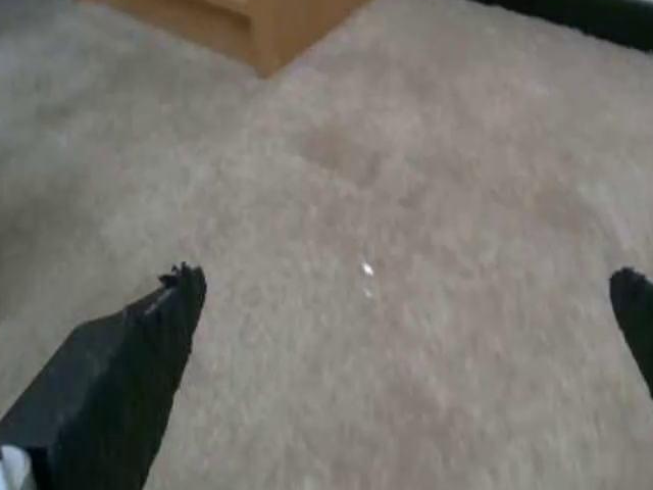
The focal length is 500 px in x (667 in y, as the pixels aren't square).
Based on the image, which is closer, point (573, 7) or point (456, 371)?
point (456, 371)

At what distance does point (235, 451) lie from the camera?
1.062 ft

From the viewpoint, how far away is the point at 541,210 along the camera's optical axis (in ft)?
1.488

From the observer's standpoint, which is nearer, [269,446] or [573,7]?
[269,446]

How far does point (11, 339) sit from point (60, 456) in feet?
1.245

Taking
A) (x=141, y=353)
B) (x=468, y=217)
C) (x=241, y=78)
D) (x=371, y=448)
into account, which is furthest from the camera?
(x=241, y=78)

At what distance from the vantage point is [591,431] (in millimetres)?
312

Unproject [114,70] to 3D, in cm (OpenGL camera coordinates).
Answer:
(-26.5, 16.3, -66.1)

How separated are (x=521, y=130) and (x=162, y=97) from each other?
0.418 metres

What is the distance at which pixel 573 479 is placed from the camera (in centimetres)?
29.3

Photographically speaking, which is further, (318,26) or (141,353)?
(318,26)

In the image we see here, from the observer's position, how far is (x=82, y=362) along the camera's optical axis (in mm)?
88

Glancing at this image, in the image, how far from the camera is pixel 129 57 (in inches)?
26.92

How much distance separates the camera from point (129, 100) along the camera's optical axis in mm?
613

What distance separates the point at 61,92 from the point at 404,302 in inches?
18.91

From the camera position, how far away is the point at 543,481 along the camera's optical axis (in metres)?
0.294

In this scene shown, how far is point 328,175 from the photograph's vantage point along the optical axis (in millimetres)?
505

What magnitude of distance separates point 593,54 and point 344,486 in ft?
1.845

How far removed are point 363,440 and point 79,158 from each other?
39.3 cm

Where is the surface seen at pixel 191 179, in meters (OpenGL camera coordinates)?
(-0.133, 0.048, -0.512)

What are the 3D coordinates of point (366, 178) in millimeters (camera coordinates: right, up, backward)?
(42, 49, -497)

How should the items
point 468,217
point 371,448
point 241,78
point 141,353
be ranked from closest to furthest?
point 141,353, point 371,448, point 468,217, point 241,78

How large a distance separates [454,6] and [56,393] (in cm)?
76.0
